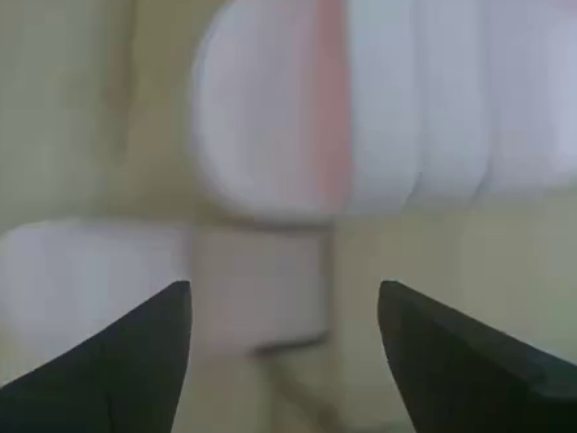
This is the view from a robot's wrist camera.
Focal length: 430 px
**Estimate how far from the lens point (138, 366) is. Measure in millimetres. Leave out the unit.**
64

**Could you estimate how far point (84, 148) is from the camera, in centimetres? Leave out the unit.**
28.5

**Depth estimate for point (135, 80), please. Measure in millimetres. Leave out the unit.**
298

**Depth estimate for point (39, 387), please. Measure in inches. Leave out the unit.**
2.0

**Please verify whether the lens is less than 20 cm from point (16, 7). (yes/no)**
No.

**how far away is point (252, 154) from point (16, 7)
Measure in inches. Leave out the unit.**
9.5

